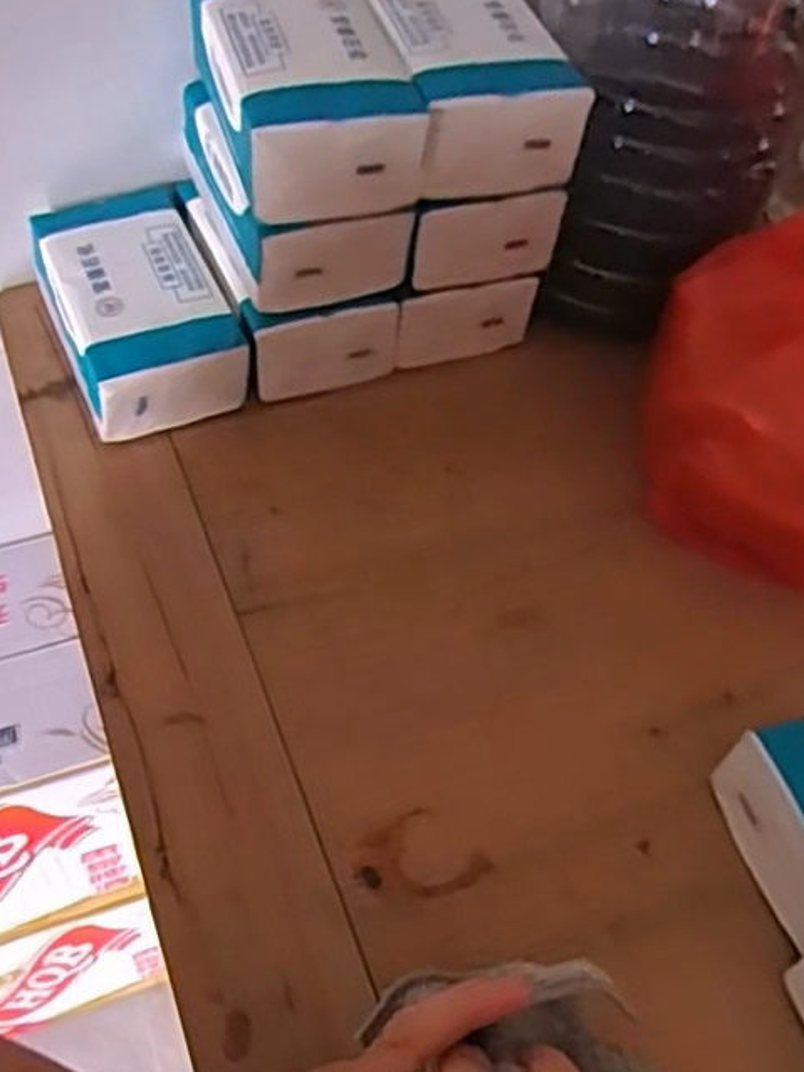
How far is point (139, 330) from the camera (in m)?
0.600
